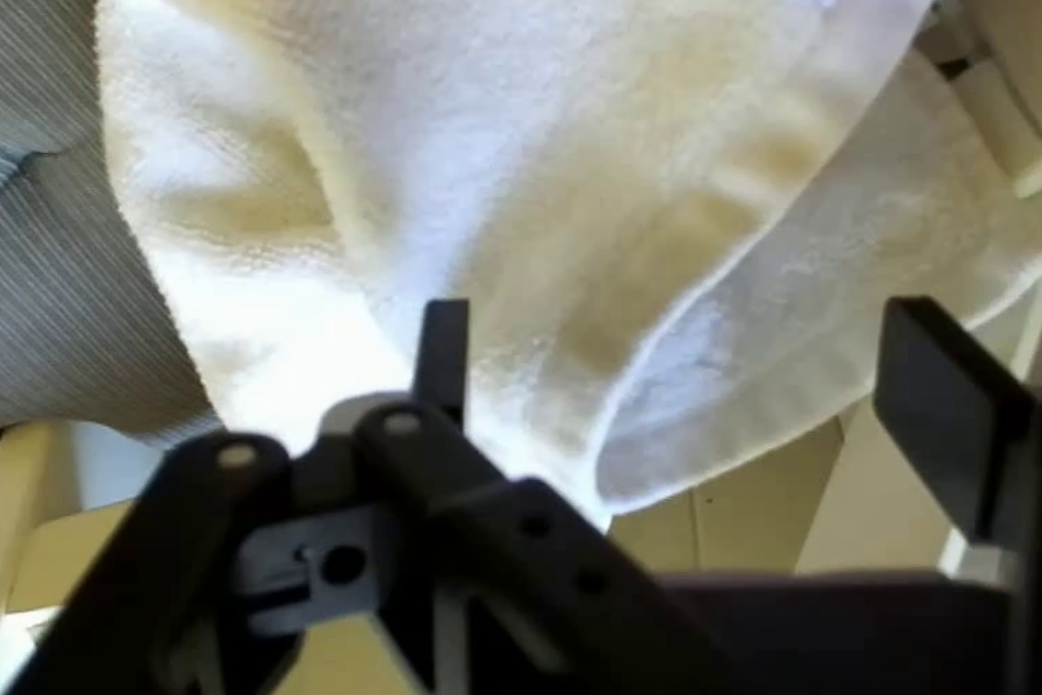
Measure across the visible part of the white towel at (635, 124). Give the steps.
Actual span: about 17.8 cm
Edge pixels: (102, 124), (969, 124)
Span in pixels = 969 - 102 = 867 px
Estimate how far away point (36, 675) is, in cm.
8.3
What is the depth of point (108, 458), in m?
0.348
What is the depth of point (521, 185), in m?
0.187
